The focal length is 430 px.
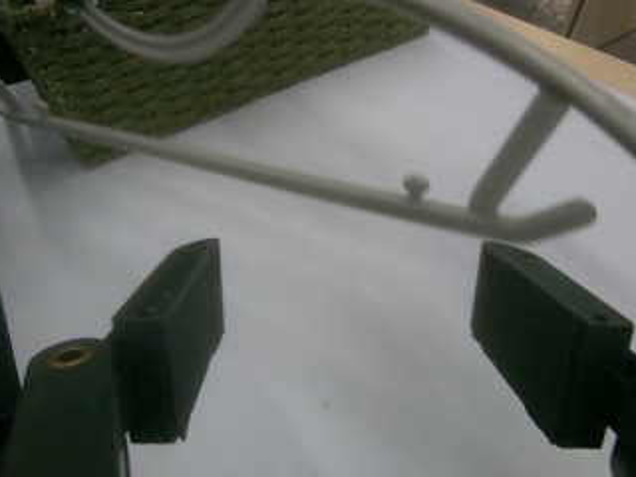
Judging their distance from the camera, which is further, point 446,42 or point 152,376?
point 446,42

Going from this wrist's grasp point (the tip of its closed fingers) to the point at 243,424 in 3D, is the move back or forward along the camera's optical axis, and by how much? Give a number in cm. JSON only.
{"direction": "forward", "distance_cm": 10.0}

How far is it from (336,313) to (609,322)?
0.188 m

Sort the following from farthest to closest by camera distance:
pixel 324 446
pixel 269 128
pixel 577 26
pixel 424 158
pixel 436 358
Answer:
pixel 577 26 → pixel 269 128 → pixel 424 158 → pixel 436 358 → pixel 324 446

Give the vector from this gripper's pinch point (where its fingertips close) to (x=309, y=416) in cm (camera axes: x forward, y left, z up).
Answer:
(10.2, 1.1, -8.2)

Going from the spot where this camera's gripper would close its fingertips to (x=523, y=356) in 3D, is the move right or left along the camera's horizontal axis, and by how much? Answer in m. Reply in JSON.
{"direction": "right", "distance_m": 0.033}

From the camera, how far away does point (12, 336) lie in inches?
9.78

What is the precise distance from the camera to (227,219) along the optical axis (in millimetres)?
301

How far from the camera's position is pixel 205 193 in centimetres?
31.8

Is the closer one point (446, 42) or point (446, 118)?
point (446, 118)

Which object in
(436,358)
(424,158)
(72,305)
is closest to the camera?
(436,358)

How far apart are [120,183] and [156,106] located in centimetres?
6.8

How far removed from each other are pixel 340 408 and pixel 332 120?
0.242 meters

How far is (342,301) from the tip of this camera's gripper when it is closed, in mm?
147

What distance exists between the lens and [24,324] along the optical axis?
0.253m

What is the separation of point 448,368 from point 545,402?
0.516 feet

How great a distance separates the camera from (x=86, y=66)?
0.294 m

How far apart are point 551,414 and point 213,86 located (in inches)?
13.67

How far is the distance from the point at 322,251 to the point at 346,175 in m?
0.074

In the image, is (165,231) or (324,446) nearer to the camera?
(324,446)

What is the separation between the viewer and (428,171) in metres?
0.324

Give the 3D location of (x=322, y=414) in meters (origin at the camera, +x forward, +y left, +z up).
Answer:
(0.215, -0.002, -0.088)

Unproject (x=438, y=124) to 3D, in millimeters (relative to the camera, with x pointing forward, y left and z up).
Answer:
(362, -100, 95)

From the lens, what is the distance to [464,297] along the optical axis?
25.5 cm

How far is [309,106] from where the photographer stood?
0.385 m

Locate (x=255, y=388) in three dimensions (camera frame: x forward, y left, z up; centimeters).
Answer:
(22.4, 3.3, -7.8)

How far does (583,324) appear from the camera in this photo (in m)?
0.070
